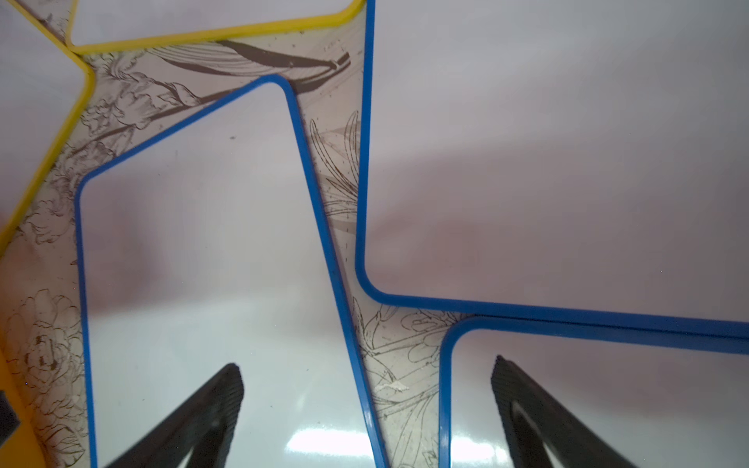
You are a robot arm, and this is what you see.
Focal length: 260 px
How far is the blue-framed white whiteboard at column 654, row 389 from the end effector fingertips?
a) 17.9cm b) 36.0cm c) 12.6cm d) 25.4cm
c
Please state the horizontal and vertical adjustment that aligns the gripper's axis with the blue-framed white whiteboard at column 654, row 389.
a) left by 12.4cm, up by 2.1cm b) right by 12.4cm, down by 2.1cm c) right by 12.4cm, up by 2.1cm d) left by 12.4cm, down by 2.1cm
b
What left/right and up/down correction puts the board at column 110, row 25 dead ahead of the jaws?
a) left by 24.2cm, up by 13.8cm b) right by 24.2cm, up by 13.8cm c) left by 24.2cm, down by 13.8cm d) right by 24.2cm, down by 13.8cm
a
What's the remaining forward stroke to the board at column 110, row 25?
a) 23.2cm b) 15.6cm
a
